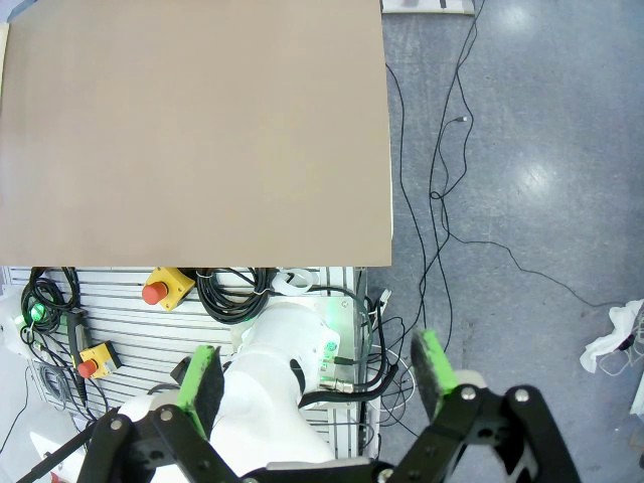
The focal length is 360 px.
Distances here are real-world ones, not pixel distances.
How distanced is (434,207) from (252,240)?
0.957 metres

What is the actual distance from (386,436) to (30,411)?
1448 millimetres

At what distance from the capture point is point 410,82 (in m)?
1.224

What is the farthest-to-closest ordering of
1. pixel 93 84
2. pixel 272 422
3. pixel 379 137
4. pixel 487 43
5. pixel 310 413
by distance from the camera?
pixel 487 43 > pixel 310 413 > pixel 93 84 > pixel 379 137 > pixel 272 422

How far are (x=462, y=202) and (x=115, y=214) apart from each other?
114.8cm

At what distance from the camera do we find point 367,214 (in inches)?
18.61

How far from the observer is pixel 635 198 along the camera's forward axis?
1.140 meters

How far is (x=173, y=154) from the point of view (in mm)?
494

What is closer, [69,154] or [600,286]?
[69,154]

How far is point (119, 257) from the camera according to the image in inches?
21.53

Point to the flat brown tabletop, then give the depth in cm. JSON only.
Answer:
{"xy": [201, 130], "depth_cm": 48.1}

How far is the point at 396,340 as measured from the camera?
1.418 m

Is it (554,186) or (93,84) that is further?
(554,186)

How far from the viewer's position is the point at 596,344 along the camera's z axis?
4.087 ft

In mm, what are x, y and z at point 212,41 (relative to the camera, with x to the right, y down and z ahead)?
(-159, -297, 451)

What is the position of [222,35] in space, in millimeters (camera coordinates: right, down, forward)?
(-144, -304, 447)

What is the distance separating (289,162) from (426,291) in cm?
103.3

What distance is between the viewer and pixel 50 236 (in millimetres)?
567
